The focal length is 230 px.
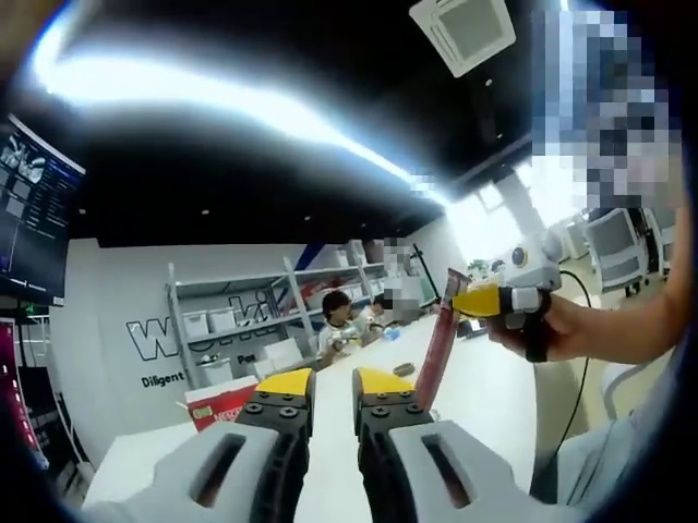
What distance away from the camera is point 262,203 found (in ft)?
9.278

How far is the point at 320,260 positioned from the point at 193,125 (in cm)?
329.8

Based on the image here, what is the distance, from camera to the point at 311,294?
3768mm

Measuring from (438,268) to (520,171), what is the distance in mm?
3411

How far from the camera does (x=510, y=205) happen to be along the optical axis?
4342 millimetres

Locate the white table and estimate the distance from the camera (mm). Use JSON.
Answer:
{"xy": [480, 403], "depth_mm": 326}

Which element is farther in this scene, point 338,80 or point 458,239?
point 458,239

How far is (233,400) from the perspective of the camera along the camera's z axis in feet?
1.619

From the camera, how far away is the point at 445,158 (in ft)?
11.446

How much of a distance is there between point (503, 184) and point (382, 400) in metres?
6.295

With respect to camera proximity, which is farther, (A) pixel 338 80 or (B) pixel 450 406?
(A) pixel 338 80

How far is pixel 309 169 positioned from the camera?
266.1 centimetres

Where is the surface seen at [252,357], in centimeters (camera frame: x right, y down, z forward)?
(-115.0, 121.3, 264.2)

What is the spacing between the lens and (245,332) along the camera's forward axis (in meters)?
2.739

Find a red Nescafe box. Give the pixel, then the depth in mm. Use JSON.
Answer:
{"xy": [218, 401], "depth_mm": 465}

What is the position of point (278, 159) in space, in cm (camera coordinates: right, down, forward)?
(-69.5, -115.6, 229.5)

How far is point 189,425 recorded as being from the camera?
644mm

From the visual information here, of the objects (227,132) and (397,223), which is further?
(397,223)

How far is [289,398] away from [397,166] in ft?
11.330

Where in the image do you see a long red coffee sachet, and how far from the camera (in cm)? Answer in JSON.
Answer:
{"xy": [436, 343], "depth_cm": 18.1}
